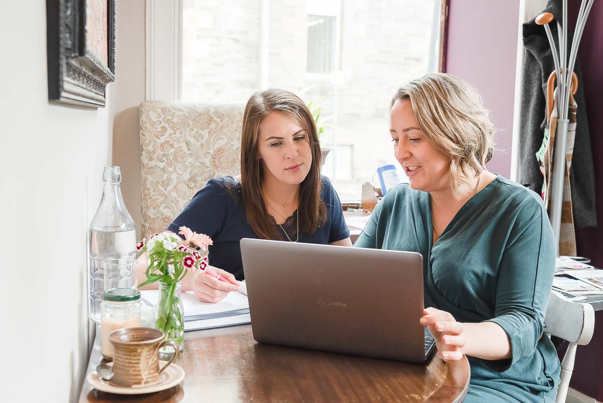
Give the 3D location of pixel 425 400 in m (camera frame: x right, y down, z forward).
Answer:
(0.19, 0.31, 0.86)

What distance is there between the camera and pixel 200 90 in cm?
311

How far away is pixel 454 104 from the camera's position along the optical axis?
1405 mm

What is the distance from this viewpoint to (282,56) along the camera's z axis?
3.37m

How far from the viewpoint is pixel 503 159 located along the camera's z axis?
2992 millimetres

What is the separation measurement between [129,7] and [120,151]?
2.26 ft

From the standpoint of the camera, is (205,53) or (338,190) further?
(338,190)

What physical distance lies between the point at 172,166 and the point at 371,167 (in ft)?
5.15

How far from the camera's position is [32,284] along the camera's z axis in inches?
24.9

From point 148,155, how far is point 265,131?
992 millimetres

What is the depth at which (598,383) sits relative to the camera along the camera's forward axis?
238cm

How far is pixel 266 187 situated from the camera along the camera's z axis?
5.98 feet

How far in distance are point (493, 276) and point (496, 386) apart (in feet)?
0.81

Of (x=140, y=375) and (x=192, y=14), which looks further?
(x=192, y=14)

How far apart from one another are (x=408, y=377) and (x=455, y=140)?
2.24 ft

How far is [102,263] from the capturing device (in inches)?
44.1

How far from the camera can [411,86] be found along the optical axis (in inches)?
56.7

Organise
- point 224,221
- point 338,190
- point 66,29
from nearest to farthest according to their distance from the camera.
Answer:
point 66,29, point 224,221, point 338,190

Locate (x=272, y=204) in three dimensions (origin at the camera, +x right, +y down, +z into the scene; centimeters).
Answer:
(-9, 1, 180)

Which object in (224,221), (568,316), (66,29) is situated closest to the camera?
(66,29)

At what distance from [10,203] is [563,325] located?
135 centimetres

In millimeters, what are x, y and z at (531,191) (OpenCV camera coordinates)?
(581, -24, 1384)

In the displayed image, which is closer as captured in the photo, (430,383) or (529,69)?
(430,383)
